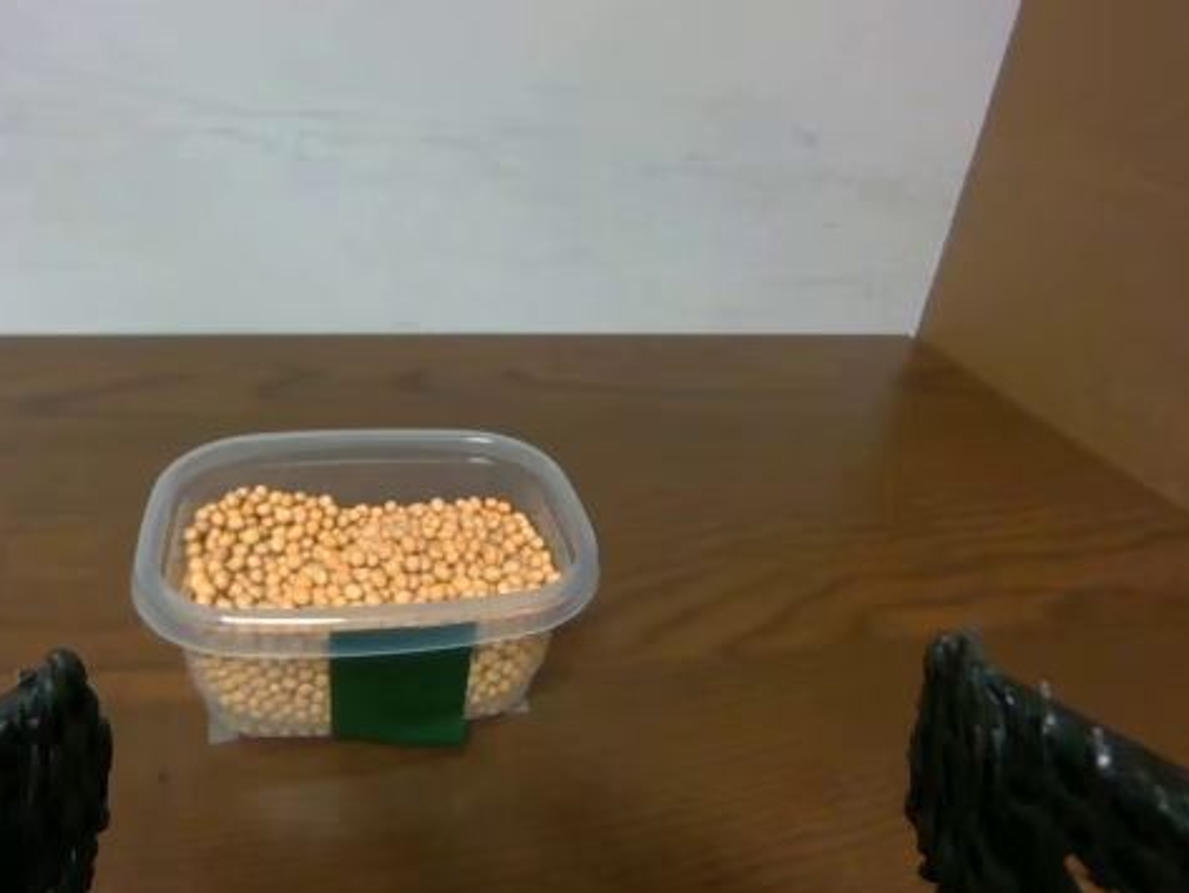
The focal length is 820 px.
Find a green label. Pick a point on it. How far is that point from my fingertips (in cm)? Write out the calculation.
Where the fingertips would meet: pixel (490, 748), depth ≈ 9.5 cm
Green label: pixel (395, 690), depth ≈ 27.3 cm
Ahead = object depth − fingertip depth = 27.3 − 9.5 = 17.8 cm
Right of the fingertips ≈ -3.2 cm
Down from the fingertips ≈ 4.6 cm
Distance = √(ahead² + right² + down²) = √(17.8² + (-3.2)² + 4.6²) = 18.7 cm
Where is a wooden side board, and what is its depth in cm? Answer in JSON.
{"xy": [1117, 300], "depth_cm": 54.7}
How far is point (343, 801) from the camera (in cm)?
27.3
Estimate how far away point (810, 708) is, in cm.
32.3
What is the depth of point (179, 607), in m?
0.245
